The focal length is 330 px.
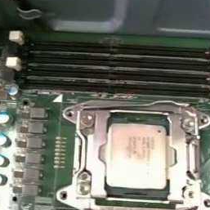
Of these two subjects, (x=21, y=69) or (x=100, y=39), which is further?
(x=100, y=39)

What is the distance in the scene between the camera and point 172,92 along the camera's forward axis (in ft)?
0.759

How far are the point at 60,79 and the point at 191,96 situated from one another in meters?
0.094

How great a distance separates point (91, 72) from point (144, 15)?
0.053m

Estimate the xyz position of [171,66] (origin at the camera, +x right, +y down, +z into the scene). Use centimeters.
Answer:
(4.7, -2.8, 23.6)

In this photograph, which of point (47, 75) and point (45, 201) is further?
point (47, 75)

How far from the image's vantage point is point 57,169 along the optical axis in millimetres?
217

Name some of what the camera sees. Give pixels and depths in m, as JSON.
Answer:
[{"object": "cpu cover", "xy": [86, 157], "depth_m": 0.215}]

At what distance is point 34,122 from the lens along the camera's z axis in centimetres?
22.3

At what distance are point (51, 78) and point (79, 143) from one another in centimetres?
5.2

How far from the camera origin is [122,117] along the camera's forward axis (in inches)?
8.86

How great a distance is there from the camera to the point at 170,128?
220 mm

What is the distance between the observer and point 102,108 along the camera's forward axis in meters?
0.226

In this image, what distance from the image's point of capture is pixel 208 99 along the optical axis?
235mm

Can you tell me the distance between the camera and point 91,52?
23.8 centimetres

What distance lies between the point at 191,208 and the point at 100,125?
8.0 centimetres

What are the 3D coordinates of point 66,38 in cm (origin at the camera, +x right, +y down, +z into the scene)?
(-2.9, -5.0, 24.3)
